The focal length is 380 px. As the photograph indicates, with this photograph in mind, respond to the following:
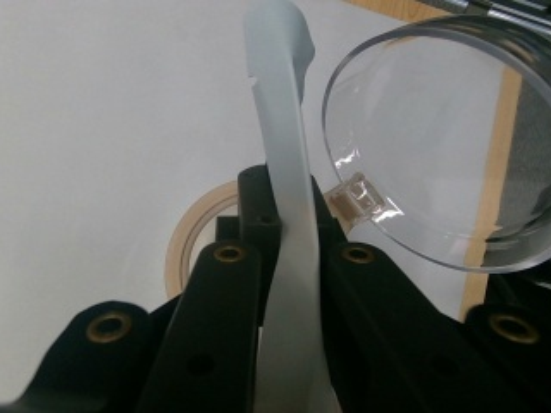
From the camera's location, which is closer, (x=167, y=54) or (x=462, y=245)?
(x=462, y=245)

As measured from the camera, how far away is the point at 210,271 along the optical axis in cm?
7.3

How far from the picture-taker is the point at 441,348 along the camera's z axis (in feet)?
0.184

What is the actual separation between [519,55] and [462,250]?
0.223 ft

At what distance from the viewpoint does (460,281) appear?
0.902 feet

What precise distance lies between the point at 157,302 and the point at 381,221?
155mm

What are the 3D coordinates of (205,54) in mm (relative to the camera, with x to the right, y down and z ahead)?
(-51, -111, 269)

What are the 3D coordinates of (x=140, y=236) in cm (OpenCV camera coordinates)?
(-8.9, 2.0, 24.0)

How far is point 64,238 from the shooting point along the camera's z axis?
0.232 meters

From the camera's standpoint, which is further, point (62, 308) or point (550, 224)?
point (62, 308)

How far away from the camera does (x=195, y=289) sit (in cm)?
6.7

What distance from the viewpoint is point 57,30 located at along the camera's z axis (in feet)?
0.834

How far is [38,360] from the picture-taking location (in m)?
0.217

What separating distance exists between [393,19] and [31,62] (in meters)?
0.275

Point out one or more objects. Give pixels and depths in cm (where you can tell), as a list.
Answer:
- tan tape ring [185,246]
- clear round dish [469,147]
- translucent white strip [288,214]: 9.3 cm

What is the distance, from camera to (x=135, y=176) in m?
0.246

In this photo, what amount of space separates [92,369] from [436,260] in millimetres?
116

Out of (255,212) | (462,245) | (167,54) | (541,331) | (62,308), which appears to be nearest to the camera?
(541,331)
